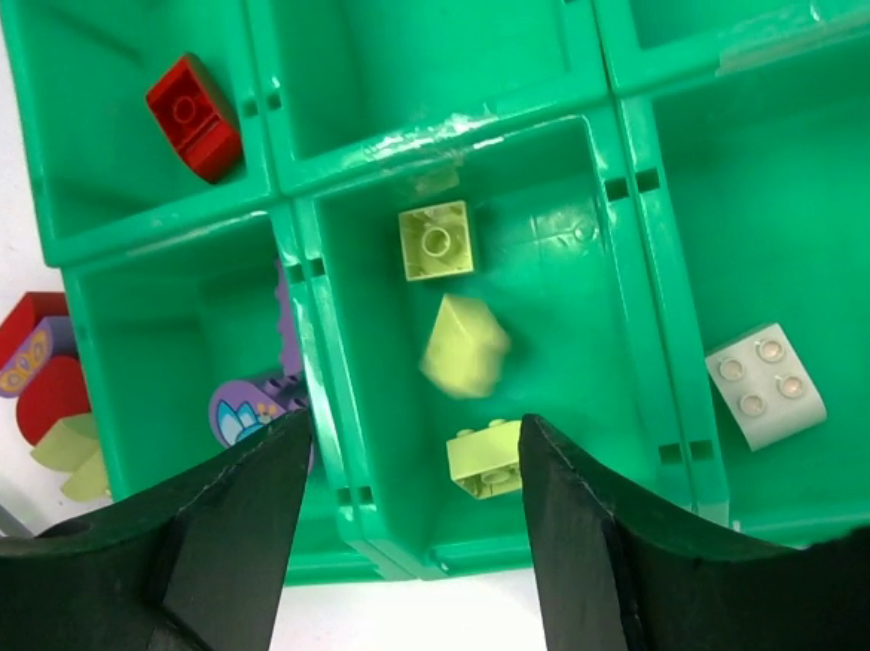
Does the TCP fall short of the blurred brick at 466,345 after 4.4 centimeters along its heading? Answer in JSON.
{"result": true}
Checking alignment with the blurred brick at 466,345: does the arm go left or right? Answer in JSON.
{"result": "right"}
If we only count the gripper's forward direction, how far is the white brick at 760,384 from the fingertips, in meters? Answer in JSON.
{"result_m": 0.059}
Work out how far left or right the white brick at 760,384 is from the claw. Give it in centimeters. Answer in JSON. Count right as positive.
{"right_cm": 13.6}
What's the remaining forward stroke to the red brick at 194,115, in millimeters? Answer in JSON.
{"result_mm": 195}
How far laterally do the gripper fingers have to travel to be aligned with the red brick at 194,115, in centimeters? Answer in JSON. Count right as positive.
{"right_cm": -11.6}
